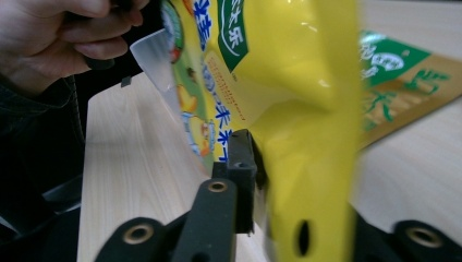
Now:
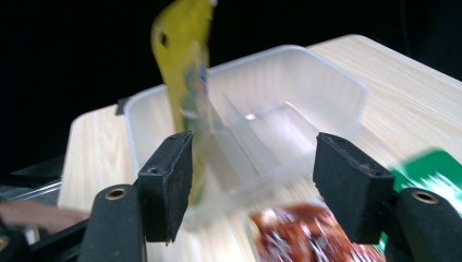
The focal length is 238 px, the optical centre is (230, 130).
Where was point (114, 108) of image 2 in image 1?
[120, 84]
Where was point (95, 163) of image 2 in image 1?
[110, 114]
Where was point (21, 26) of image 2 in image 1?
hidden
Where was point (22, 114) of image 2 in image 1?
[44, 138]
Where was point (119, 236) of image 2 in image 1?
on the gripper
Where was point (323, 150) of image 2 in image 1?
on the gripper
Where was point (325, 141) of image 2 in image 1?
on the gripper
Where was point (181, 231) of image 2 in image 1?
[179, 126]
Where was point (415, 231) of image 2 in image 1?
on the gripper
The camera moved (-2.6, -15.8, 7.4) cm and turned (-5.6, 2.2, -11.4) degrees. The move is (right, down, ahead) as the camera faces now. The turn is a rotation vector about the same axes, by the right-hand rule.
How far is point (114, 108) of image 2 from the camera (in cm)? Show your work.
Same point in image 1: (120, 84)
Lens distortion: small
Without the rotation = (120, 84) rotated by (5.6, -2.2, 11.4) degrees = (120, 35)
Parallax in y = 35 - 108 = -73 px
Pixels from centre = 35 - 130 = -95 px
Depth = (focal length * move down - pixels from centre * move ahead) / parallax = (238 * (-15.8) - (-95) * 7.4) / (-73) = (-3760.4 - (-703)) / (-73) = -3057.4 / (-73) = 41.9 cm
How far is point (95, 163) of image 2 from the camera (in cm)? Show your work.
Same point in image 1: (110, 114)
Lens distortion: small
Without the rotation = (110, 114) rotated by (5.6, -2.2, 11.4) degrees = (104, 65)
Parallax in y = 65 - 163 = -98 px
Pixels from centre = 65 - 130 = -65 px
Depth = (focal length * move down - pixels from centre * move ahead) / parallax = (238 * (-15.8) - (-65) * 7.4) / (-98) = (-3760.4 - (-481)) / (-98) = -3279.4 / (-98) = 33.5 cm
